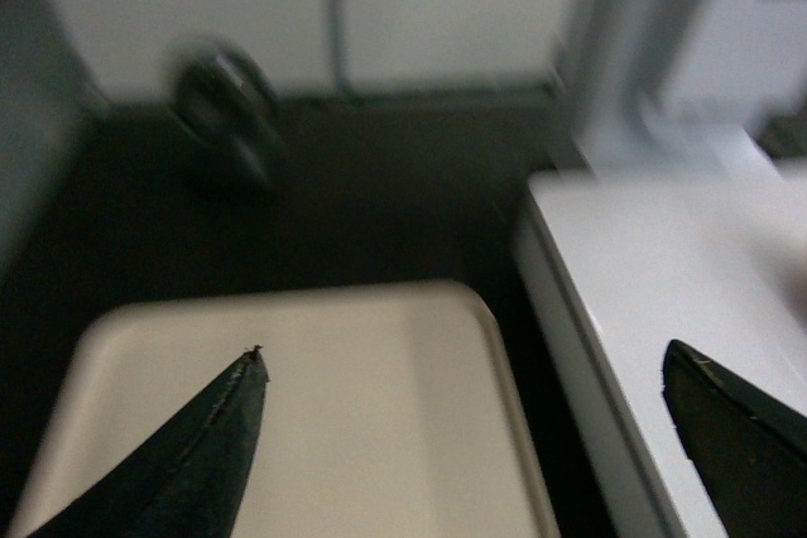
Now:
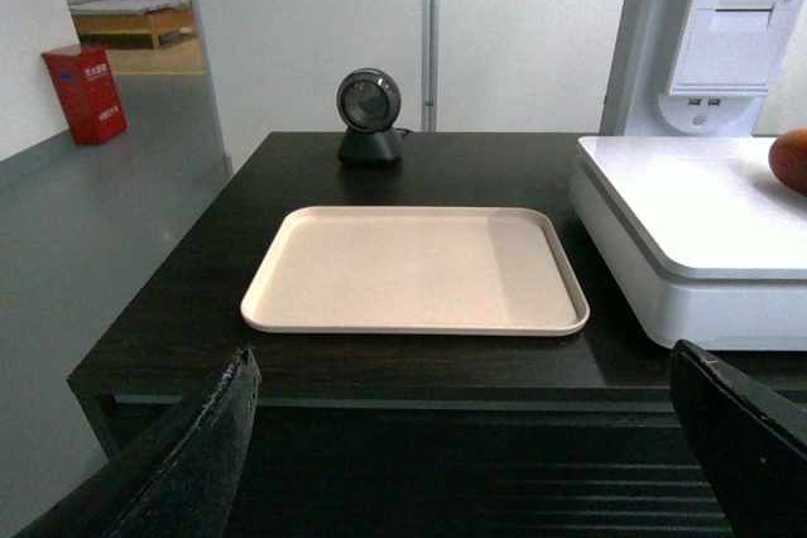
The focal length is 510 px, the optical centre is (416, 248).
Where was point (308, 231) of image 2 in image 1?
[136, 365]
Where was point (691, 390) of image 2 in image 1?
on the gripper
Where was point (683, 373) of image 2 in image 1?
on the gripper
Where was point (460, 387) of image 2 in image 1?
out of view
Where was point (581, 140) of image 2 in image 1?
[534, 197]
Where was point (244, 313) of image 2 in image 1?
out of view
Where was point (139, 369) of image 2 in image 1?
out of view
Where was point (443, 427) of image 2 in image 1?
out of view
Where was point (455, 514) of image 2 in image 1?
out of view
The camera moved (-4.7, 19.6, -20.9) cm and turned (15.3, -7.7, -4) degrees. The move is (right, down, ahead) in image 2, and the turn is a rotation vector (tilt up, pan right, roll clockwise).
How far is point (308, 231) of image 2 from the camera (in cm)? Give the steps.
Same point in image 1: (136, 365)
Lens distortion: small
Without the rotation = (136, 365) rotated by (-15.3, 7.7, 4) degrees = (186, 489)
Parallax in y = 489 - 231 = 258 px
Pixels from centre = 489 - 248 = 241 px
Depth = (focal length × move down - pixels from centre × move ahead) / parallax = (510 × 19.6 - 241 × (-20.9)) / 258 = (9996 - (-5036.9)) / 258 = 15032.9 / 258 = 58.3 cm
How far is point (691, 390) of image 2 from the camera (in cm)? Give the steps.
Same point in image 1: it moves with the camera, so can't triangulate
Depth by eye ≈ 9.3 cm
